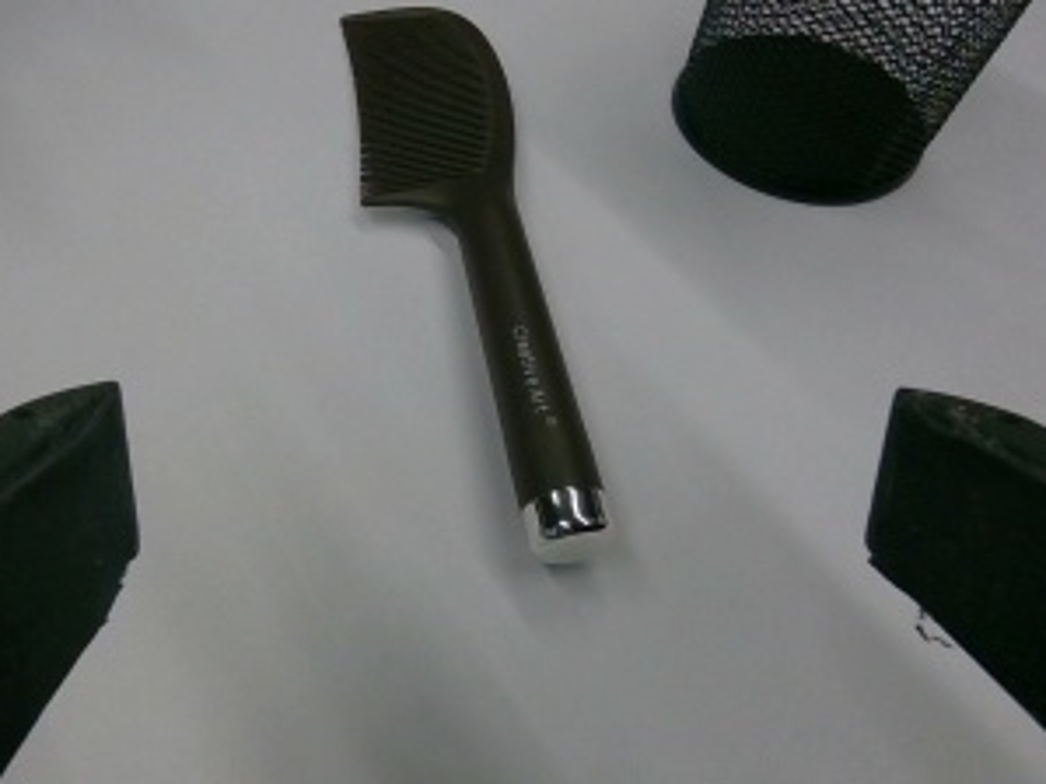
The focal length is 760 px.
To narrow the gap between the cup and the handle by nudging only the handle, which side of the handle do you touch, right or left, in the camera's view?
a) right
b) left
b
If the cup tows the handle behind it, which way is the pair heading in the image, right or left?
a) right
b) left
a
